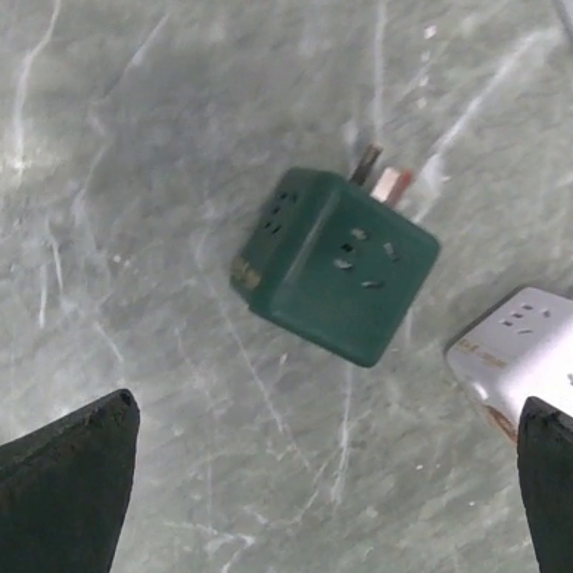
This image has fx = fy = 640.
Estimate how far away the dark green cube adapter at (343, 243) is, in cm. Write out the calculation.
True size ≈ 5.6 cm
Edges: (295, 333), (370, 194)
Apparent size = √((370 − 295)² + (333 − 194)²) = 158 px
Depth = focal length × true size / apparent size = 640 × 5.6 / 158 = 22.7 cm
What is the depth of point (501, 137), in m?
0.300
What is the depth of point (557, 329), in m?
0.280
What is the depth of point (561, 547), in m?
0.115
